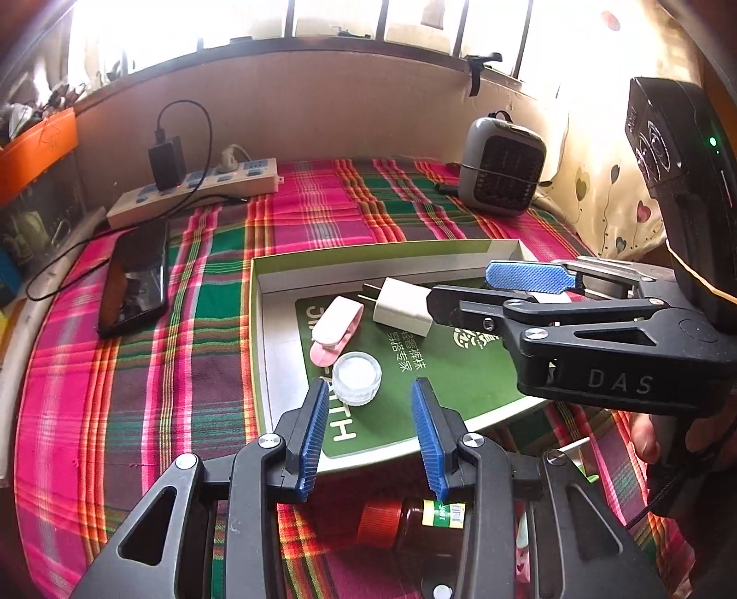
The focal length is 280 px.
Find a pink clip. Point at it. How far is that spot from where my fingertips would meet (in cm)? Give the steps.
Where the fingertips would meet: at (367, 387), depth ≈ 13.1 cm
Pink clip: at (339, 323), depth ≈ 16.7 cm
Forward = object depth - fingertip depth = 16.7 - 13.1 = 3.6 cm
Right of the fingertips ≈ -1.7 cm
Down from the fingertips ≈ -2.9 cm
Distance = √(forward² + right² + down²) = √(3.6² + (-1.7)² + (-2.9)²) = 4.9 cm
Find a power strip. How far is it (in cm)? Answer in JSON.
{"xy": [257, 177], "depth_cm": 30.3}
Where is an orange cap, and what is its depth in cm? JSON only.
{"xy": [382, 514], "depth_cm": 9.9}
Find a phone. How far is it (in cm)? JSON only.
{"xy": [137, 284], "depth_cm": 19.0}
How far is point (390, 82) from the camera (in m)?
0.339
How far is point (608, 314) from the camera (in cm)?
7.0
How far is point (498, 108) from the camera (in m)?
0.391
